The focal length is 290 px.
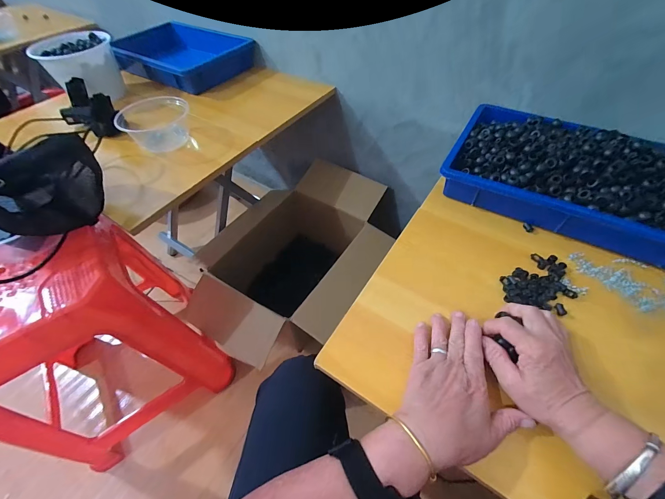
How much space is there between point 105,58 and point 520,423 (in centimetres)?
104.3

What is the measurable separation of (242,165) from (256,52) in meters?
0.499

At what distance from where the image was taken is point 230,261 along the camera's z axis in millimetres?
800

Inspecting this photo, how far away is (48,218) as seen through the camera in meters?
0.466

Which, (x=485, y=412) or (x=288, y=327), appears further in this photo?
(x=288, y=327)

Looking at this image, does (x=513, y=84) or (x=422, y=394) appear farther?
(x=513, y=84)

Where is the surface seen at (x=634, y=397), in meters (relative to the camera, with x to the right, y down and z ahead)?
(0.317, 0.155, 0.304)

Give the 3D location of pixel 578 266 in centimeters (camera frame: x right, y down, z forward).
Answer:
(34.0, 2.3, 40.1)

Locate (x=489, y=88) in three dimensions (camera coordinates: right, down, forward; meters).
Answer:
(0.308, -0.317, 0.570)

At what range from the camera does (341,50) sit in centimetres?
68.2

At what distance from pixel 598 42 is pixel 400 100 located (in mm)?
343

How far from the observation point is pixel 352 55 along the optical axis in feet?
2.200

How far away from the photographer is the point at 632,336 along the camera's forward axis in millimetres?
342

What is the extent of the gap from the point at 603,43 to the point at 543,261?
35.7 cm

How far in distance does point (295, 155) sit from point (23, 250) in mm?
785

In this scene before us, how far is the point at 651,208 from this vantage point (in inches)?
14.66

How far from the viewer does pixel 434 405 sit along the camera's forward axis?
27.3 cm

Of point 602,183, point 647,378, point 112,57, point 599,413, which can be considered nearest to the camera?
point 599,413

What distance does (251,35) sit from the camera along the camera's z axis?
0.811 metres

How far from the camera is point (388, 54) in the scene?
24.52 inches

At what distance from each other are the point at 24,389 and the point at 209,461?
54.2cm

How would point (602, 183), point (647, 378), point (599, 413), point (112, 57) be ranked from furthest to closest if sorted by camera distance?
point (112, 57) > point (602, 183) > point (647, 378) > point (599, 413)

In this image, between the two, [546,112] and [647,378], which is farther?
[546,112]
